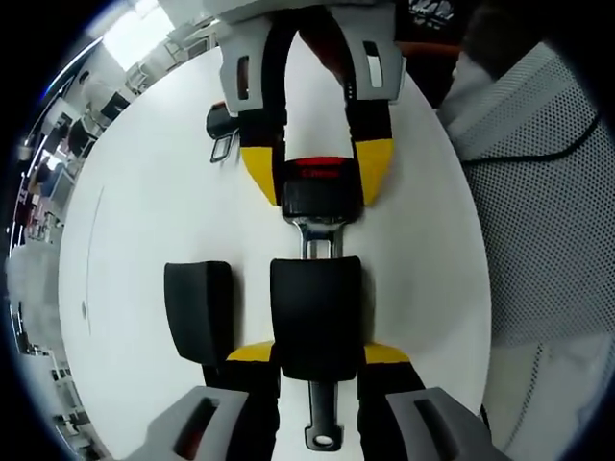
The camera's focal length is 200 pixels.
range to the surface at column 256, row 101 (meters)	0.089
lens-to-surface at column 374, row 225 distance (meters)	0.138
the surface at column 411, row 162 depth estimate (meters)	0.145
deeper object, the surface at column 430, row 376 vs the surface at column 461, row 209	surface at column 461, row 209
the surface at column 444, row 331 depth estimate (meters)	0.115
